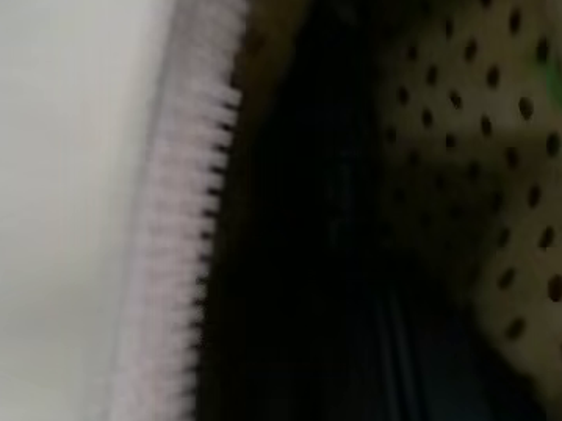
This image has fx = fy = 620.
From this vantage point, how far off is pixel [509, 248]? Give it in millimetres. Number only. 79
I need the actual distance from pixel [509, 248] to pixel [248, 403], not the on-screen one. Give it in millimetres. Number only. 40
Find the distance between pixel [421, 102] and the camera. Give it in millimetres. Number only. 97
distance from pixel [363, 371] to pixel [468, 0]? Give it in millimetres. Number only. 57
